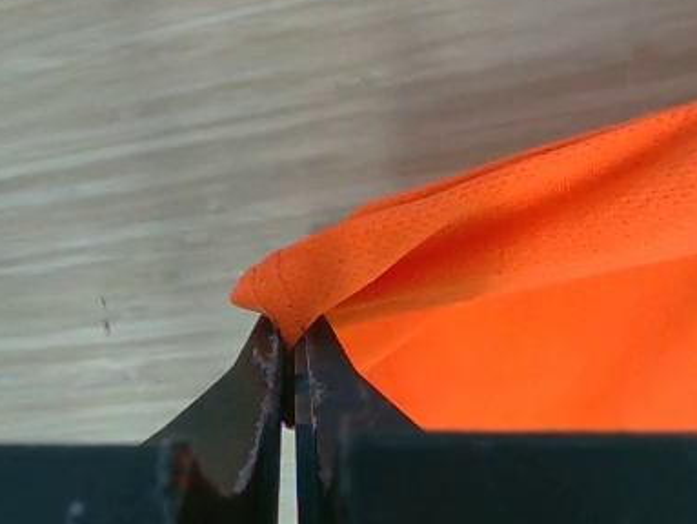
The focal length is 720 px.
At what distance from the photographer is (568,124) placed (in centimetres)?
21.0

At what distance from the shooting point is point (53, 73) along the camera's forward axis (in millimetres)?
234

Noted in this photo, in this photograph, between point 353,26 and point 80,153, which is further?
point 80,153

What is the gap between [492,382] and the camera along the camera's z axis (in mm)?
217

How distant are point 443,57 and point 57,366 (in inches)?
6.67

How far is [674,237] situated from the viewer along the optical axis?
162 millimetres

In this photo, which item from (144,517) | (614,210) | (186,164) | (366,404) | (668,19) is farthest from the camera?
(186,164)

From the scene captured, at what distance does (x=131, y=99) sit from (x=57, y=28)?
36 millimetres

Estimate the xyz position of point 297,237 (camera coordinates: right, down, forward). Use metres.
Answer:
(-0.017, -0.008, 0.229)

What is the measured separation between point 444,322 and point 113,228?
4.53 inches

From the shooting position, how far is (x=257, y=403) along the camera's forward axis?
9.6 cm

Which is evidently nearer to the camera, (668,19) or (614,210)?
(614,210)

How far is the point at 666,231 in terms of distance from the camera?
161 mm

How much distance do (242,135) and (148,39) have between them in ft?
0.147

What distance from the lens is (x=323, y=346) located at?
12.4 cm

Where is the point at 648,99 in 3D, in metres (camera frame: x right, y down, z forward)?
(0.085, -0.046, 0.205)

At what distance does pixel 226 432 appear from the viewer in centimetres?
8.6

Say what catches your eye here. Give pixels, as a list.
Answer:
- orange cloth (637, 272)
